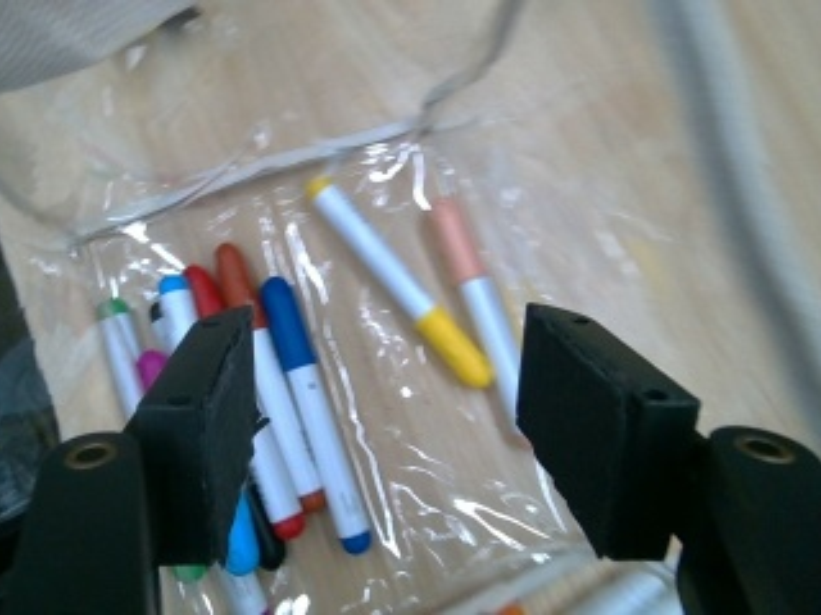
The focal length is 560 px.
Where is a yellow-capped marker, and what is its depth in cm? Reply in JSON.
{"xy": [437, 326], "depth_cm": 27.6}
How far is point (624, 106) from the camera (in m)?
0.326
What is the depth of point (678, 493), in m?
0.072
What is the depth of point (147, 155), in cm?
29.4
